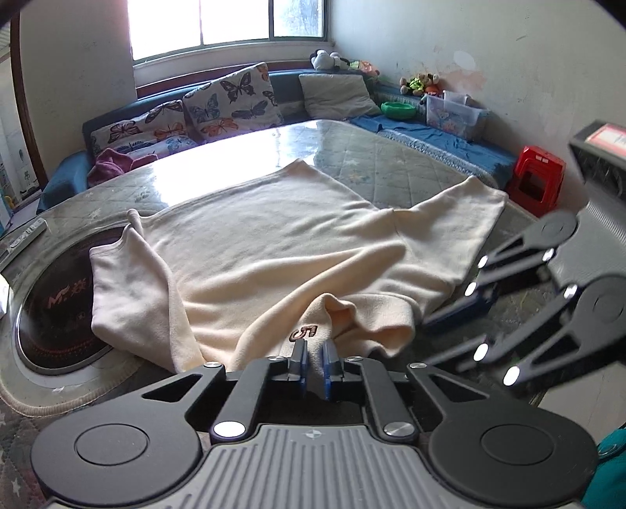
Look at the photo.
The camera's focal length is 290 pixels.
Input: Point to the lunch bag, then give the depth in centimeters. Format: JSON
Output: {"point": null, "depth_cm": null}
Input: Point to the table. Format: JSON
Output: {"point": [391, 157]}
